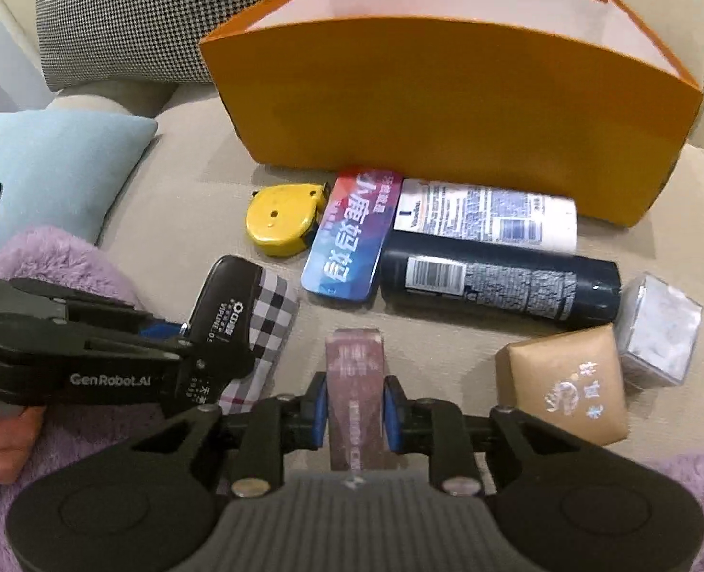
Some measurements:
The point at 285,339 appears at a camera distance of 214mm.
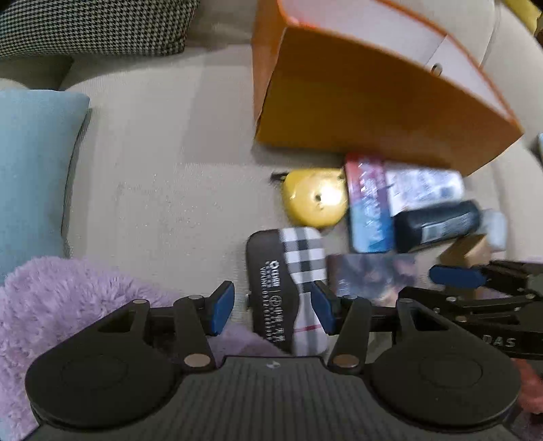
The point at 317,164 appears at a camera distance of 236mm.
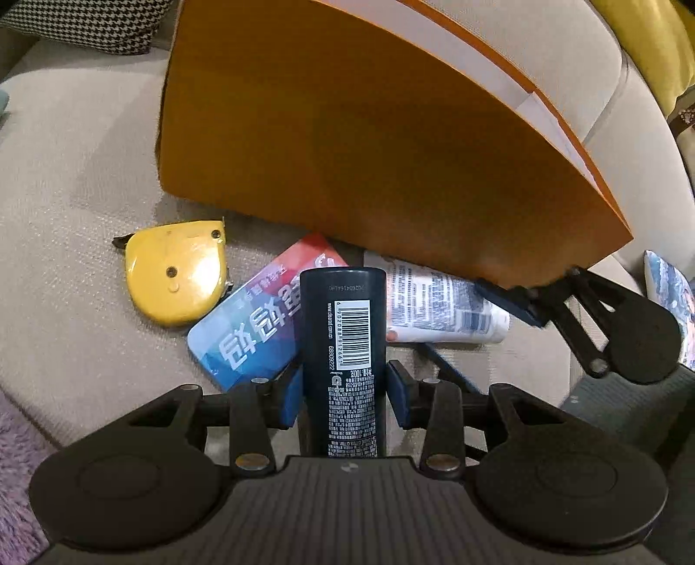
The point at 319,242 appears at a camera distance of 179mm.
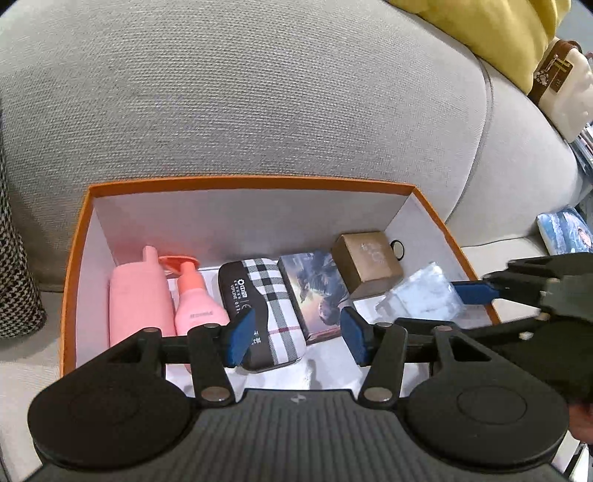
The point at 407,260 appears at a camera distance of 269mm.
